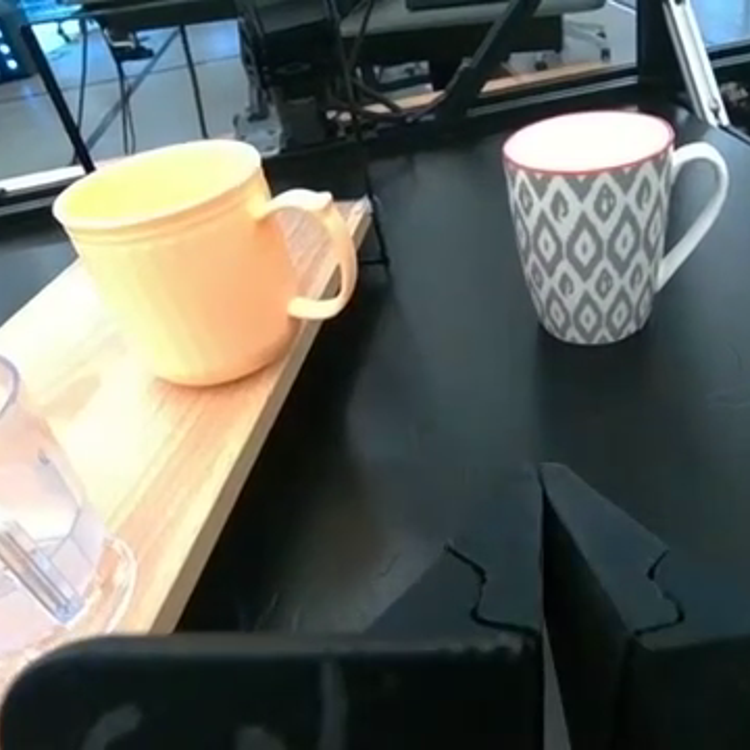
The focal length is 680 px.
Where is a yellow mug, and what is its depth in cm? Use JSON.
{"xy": [196, 255], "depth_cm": 26.9}
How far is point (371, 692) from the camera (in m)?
0.04
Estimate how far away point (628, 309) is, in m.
0.36
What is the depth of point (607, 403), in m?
0.34
